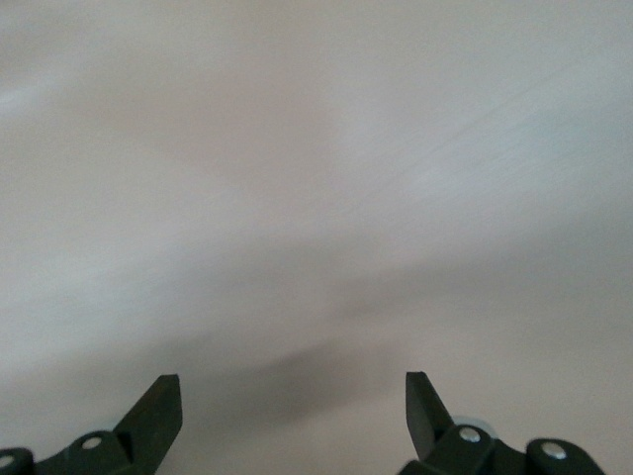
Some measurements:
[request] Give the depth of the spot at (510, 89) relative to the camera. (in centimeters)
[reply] about 22.9 centimeters
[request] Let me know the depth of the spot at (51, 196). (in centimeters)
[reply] about 25.8 centimeters
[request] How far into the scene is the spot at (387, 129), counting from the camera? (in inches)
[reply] about 9.3 inches
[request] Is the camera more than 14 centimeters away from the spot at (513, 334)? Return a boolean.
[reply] true
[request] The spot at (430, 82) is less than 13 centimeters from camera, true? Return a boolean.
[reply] false
